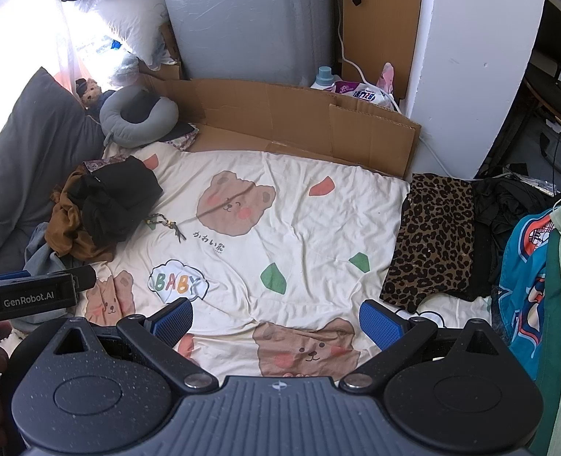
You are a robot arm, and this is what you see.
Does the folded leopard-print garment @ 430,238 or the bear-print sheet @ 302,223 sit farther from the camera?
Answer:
That would be the bear-print sheet.
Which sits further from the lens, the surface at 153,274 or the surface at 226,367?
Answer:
That would be the surface at 153,274.
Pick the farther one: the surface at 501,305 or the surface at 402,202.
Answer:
The surface at 402,202 is more distant.
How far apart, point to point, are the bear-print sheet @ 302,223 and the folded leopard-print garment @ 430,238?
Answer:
Roughly 12.8 inches in a straight line.
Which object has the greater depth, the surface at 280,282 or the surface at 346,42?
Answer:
The surface at 346,42.
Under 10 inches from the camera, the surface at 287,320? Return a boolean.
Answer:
False
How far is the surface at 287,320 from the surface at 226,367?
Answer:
Roughly 6.8 inches in a straight line.
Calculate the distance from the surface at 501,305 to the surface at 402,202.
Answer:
15.6 inches
